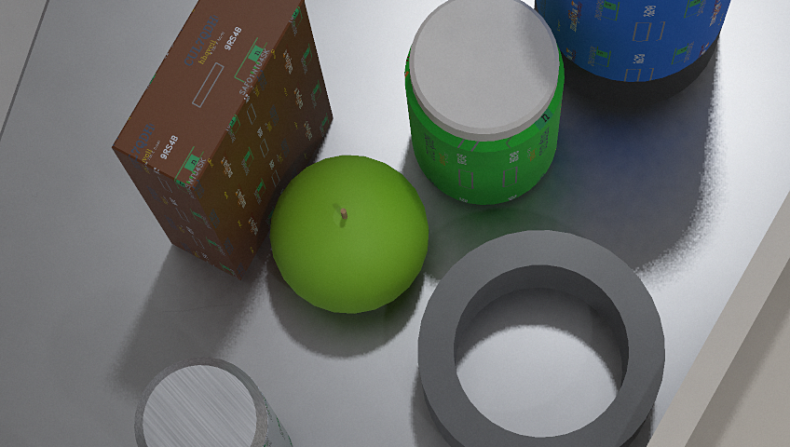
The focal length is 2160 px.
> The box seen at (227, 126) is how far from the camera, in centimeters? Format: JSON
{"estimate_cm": 84.0}
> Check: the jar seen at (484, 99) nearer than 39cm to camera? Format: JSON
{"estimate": false}
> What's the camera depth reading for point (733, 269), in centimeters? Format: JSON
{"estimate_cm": 98.9}
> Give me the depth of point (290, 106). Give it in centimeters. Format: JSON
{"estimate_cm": 91.9}
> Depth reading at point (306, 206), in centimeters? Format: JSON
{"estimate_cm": 94.1}
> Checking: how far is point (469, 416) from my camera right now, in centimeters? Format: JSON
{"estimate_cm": 93.0}
